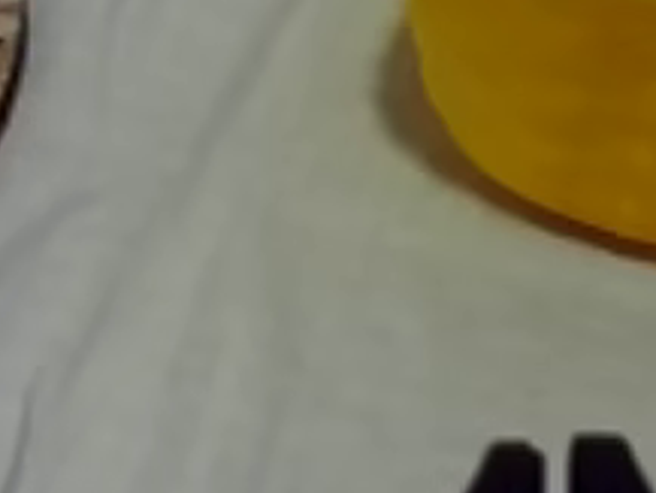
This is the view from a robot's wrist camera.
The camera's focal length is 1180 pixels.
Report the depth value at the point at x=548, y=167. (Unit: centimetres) 32.6 cm
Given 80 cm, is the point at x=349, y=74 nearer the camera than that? yes
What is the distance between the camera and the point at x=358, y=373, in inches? 12.3 in
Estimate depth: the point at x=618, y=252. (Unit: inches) 13.3 in
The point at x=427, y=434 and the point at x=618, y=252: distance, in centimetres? 8.6 cm
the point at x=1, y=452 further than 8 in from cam yes
